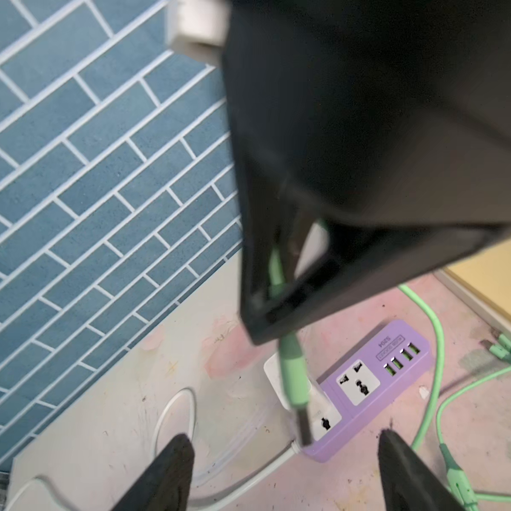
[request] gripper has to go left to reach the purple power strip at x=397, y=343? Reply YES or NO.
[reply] NO
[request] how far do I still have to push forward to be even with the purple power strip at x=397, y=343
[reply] about 17.4cm
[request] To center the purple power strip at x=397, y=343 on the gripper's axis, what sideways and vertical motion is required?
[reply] 11.8cm right, then 10.9cm down
